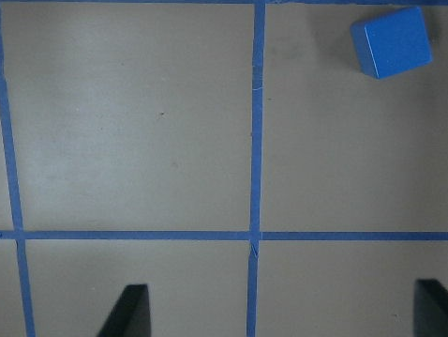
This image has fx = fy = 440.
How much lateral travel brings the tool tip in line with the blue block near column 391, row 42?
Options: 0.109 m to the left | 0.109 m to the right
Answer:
0.109 m to the right
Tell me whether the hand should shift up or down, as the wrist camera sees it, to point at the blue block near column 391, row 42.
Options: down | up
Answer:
up
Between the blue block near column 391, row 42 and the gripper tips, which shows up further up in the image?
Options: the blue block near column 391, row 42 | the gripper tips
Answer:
the blue block near column 391, row 42
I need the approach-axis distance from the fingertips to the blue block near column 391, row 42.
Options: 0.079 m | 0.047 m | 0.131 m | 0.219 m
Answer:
0.219 m
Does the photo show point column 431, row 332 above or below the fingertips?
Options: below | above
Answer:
below
